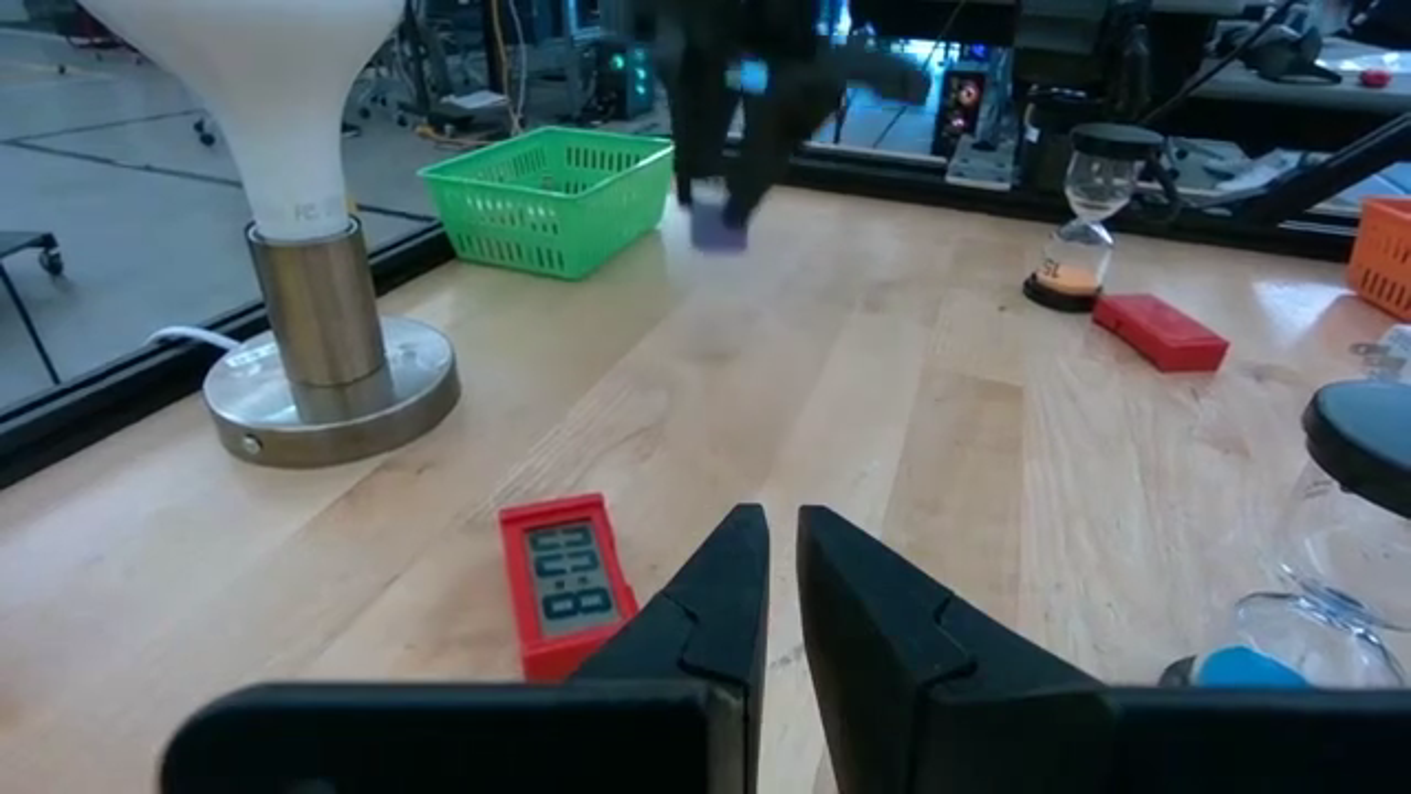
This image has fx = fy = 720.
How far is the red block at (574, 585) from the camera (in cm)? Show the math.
True span ≈ 3.2 cm
Edge pixels: (513, 595), (624, 577)
Span in the image = sqrt((624 - 513)^2 + (595 - 577)^2) = 112 px
Depth = focal length * true span / span in the image = 720 * 3.2 / 112 = 20.6 cm
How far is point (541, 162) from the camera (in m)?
0.527
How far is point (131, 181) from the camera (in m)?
3.122
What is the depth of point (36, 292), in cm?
218.5
